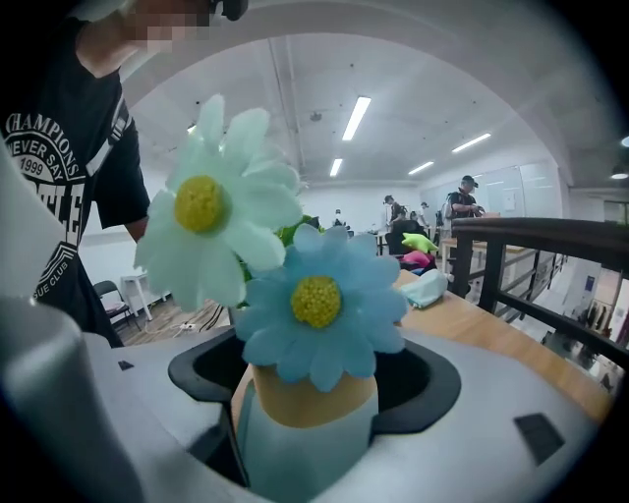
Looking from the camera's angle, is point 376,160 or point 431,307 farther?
point 376,160

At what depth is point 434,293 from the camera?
38.9 centimetres

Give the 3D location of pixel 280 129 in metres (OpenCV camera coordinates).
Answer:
(-0.688, -2.777, 2.725)

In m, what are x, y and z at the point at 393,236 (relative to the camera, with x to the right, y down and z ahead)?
(0.877, -0.182, 1.466)

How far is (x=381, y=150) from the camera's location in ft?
13.478

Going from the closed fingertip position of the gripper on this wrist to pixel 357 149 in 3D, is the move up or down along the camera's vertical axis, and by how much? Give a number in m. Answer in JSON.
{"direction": "up", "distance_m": 3.372}

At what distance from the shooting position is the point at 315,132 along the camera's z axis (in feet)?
10.458

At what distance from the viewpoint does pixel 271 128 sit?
2637 millimetres

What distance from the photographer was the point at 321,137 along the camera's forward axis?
134.39 inches

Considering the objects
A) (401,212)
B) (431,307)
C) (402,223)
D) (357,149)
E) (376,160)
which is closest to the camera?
(431,307)

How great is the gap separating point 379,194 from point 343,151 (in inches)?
83.17

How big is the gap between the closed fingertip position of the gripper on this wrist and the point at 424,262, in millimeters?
1378

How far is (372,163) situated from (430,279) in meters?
6.071

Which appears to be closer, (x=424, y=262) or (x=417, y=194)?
(x=424, y=262)

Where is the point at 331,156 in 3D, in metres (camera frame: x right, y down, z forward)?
(0.686, -3.276, 4.503)

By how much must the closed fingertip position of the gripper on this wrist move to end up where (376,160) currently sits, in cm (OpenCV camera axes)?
(246.1, -353.3, 468.7)

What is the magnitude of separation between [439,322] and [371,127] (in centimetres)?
449.8

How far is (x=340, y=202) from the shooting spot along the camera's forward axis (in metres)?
5.377

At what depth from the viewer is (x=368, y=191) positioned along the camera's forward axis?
17.150 ft

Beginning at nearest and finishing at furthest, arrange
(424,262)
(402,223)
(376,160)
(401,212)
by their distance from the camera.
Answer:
1. (424,262)
2. (402,223)
3. (401,212)
4. (376,160)

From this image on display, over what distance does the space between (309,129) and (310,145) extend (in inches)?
30.54

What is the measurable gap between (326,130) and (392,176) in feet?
11.065

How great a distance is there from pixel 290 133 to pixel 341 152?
6.750 feet

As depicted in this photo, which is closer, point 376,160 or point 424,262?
point 424,262

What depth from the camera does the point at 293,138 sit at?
3135mm

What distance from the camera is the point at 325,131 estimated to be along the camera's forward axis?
3.187 m
